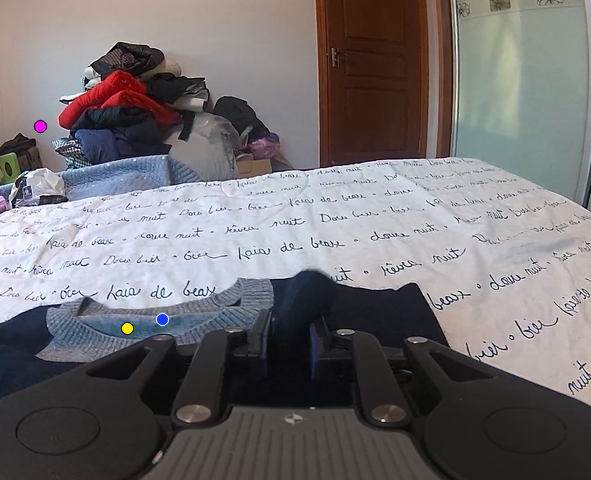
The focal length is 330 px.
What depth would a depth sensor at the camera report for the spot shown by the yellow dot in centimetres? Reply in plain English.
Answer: The spot shown by the yellow dot sits about 23.3 centimetres away.
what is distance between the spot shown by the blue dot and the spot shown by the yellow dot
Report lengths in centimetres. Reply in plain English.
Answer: About 3.2 centimetres, straight-line.
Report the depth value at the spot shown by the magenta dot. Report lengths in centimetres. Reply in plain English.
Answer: It's about 193.9 centimetres away.
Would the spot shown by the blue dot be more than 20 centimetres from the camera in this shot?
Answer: Yes.
